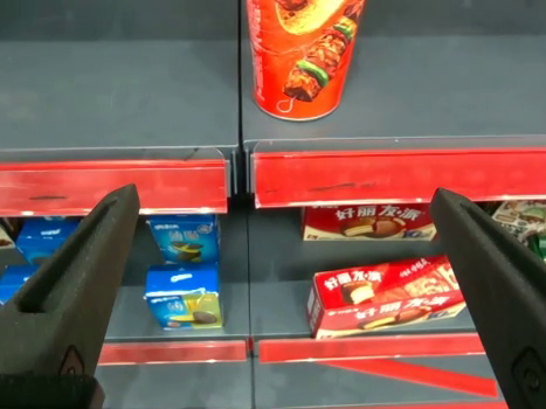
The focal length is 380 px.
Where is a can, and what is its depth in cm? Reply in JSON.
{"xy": [304, 29], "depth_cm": 23.4}
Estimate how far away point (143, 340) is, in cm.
59.2
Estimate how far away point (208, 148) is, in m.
0.269
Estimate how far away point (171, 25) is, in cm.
36.2
